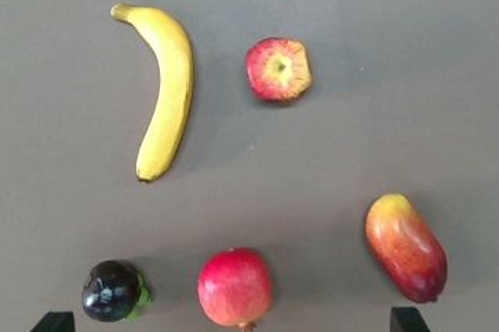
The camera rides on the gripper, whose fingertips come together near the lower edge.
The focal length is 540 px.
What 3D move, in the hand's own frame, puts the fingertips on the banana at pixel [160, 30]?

Left by 10.4 cm; up by 12.0 cm; forward by 40.1 cm

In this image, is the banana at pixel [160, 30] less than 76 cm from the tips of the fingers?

Yes

